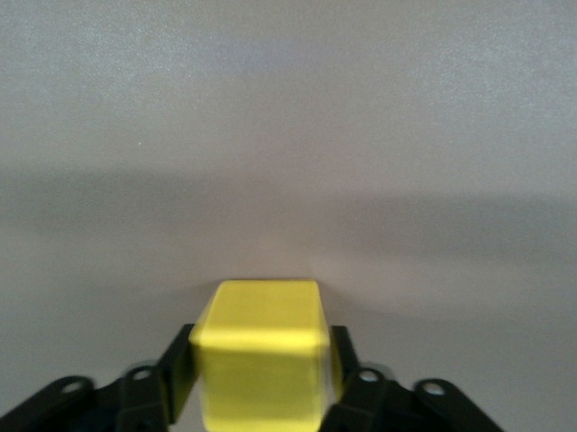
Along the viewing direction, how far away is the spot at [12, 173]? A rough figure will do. 17 centimeters
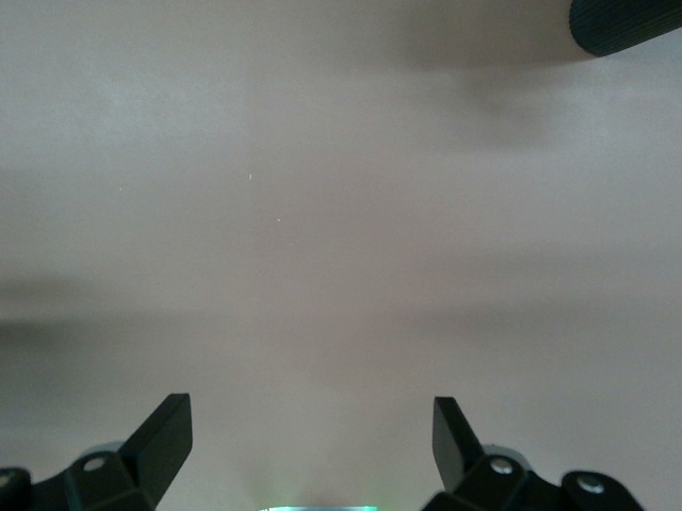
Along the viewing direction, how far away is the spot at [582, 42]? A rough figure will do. 50 centimeters
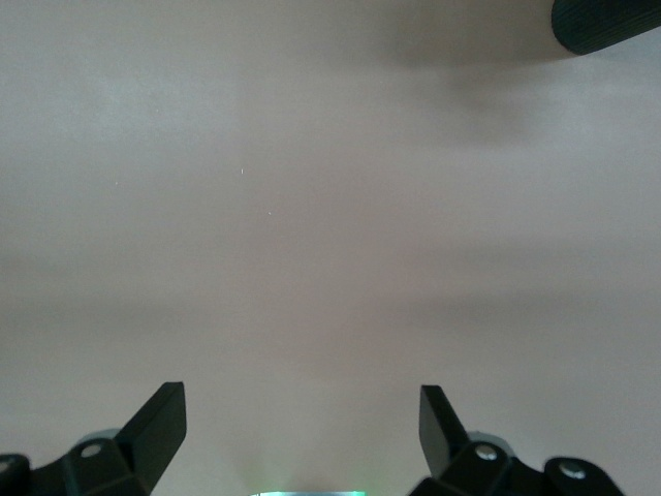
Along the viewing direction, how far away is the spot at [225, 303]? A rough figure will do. 58 centimeters
